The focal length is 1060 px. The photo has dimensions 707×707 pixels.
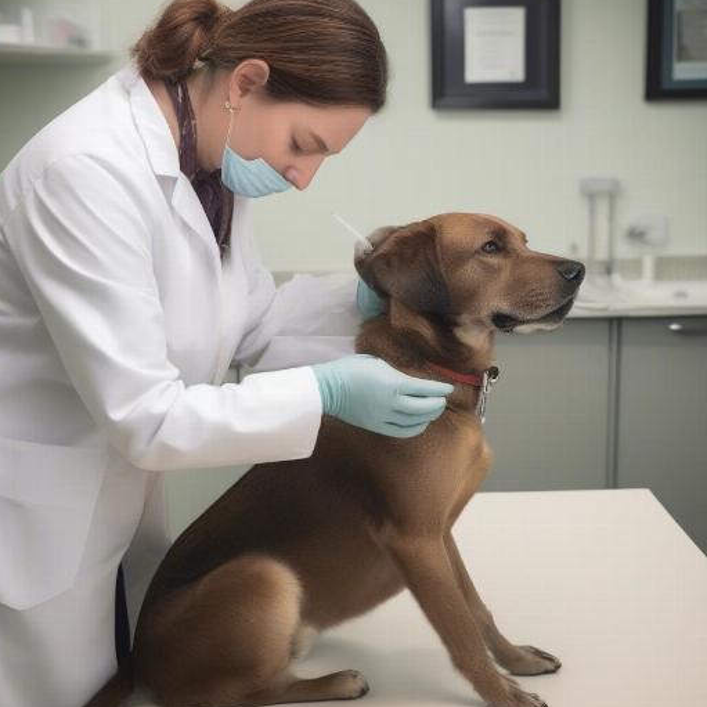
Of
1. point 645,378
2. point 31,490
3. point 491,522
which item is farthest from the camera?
point 645,378

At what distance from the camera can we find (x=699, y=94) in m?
3.30

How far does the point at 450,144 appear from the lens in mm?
3348

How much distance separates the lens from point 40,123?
3238 mm

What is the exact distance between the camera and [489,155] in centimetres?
335

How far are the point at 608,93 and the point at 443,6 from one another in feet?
1.92

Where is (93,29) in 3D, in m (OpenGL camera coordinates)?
(-0.77, 0.96, -3.14)

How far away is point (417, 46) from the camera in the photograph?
328cm

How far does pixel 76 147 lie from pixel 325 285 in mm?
514

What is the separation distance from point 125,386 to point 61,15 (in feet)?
7.88

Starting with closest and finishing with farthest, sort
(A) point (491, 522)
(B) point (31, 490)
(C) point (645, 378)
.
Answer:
1. (B) point (31, 490)
2. (A) point (491, 522)
3. (C) point (645, 378)

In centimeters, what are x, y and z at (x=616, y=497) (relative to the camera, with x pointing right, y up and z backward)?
(41, -23, -167)

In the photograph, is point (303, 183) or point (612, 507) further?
point (612, 507)

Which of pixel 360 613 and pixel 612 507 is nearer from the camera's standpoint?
pixel 360 613

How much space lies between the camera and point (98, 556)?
1.24 metres

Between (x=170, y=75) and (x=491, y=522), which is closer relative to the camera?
(x=170, y=75)

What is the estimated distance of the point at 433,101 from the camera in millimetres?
3294

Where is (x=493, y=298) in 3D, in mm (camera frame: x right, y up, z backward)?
(171, 68, -1303)

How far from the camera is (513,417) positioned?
9.75 ft

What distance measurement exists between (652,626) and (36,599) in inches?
28.4

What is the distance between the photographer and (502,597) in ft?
4.56

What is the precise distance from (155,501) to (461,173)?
2150mm

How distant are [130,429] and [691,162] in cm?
272
